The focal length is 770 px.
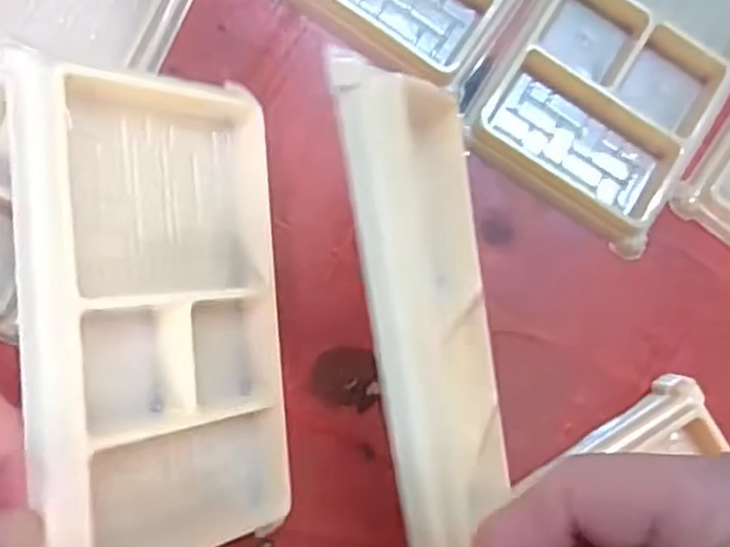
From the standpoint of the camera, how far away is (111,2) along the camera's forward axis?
0.27 metres

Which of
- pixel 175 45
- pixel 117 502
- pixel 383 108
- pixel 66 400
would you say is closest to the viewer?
pixel 383 108

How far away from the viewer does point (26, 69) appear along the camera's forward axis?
0.608ft

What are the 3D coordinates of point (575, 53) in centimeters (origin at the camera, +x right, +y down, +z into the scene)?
(7.6, -7.9, 27.1)

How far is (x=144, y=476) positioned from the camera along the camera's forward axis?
21.1cm

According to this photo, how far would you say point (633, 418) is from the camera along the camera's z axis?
0.25m

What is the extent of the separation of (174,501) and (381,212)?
111mm

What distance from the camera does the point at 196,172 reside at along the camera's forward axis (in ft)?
0.76

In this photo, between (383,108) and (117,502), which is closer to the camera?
(383,108)

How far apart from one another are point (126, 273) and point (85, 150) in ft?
0.11

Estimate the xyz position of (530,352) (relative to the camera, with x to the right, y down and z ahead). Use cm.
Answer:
(5.9, 2.8, 26.6)

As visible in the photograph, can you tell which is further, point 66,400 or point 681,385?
point 681,385

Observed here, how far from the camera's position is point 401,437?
16.4cm

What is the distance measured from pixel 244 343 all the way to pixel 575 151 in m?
0.14

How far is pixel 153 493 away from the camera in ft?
0.70

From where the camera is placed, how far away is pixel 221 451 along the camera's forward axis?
227 mm

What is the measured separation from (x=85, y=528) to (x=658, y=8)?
0.25 metres

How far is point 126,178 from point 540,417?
15.5 cm

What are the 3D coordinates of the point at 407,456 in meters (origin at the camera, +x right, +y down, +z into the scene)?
(0.009, 0.040, 0.165)

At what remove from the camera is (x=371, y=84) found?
0.509ft

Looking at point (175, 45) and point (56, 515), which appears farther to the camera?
point (175, 45)

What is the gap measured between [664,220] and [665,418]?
7.1 centimetres

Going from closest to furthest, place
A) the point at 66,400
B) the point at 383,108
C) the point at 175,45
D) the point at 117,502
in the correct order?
the point at 383,108, the point at 66,400, the point at 117,502, the point at 175,45
